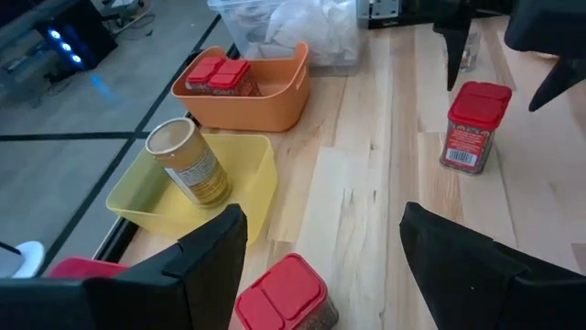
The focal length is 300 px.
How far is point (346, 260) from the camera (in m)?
0.318
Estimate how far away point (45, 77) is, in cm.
309.4
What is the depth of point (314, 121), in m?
0.470
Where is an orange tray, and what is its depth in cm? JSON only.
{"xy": [267, 113], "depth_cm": 43.3}
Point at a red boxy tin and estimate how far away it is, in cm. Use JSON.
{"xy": [481, 102], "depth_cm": 30.3}
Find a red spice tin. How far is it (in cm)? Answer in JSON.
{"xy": [233, 82], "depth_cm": 43.5}
